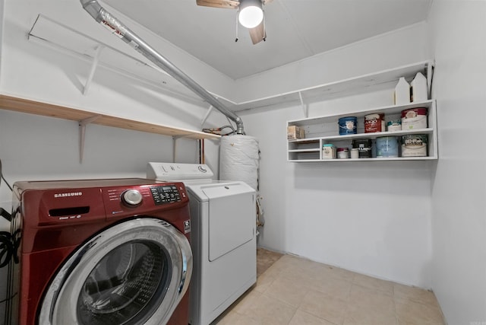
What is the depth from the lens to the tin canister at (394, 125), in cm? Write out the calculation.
Edges: (386, 125), (401, 125)
Real size parallel to the image plane ≈ 13.3 cm
Size in pixels = 401 − 386 = 15 px
Focal length ≈ 200 px
Depth = focal length × real size ÷ size in pixels = 200 × 13.3 ÷ 15 = 177.3 cm
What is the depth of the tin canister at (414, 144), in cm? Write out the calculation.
Edges: (401, 145), (427, 145)
Real size parallel to the image plane ≈ 22.2 cm
Size in pixels = 427 − 401 = 26 px
Depth = focal length × real size ÷ size in pixels = 200 × 22.2 ÷ 26 = 170.8 cm
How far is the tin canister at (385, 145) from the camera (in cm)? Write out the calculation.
Edges: (376, 147), (398, 147)
Real size parallel to the image plane ≈ 20.2 cm
Size in pixels = 398 − 376 = 22 px
Depth = focal length × real size ÷ size in pixels = 200 × 20.2 ÷ 22 = 183.6 cm
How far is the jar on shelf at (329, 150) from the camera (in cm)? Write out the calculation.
Edges: (328, 143), (328, 159)
Real size parallel to the image plane ≈ 16.6 cm
Size in pixels = 159 − 143 = 16 px
Depth = focal length × real size ÷ size in pixels = 200 × 16.6 ÷ 16 = 207.5 cm
